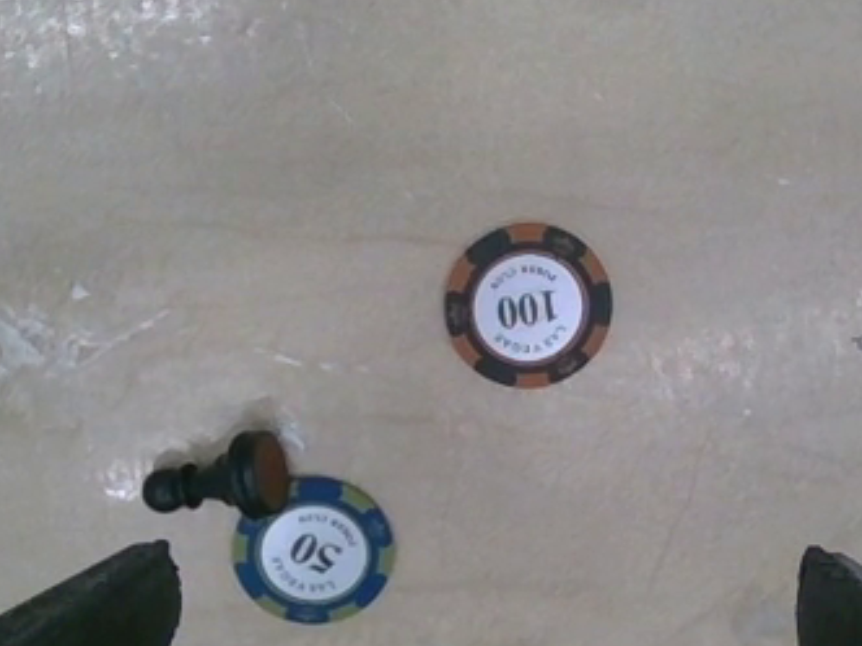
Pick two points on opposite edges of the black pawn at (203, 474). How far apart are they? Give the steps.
Physical size ≈ 3.3 cm
Edge pixels: (151, 474), (289, 474)
Apparent size = 289 - 151 = 138 px
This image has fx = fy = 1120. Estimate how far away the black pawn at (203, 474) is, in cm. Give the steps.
Depth = focal length · physical size / apparent size = 1120 · 3.3 / 138 = 26.8 cm
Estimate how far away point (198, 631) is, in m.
0.28
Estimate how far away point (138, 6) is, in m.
0.24
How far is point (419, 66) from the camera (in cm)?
24.8
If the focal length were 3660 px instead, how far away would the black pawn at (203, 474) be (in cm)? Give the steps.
Depth = focal length · physical size / apparent size = 3660 · 3.3 / 138 = 87.5 cm
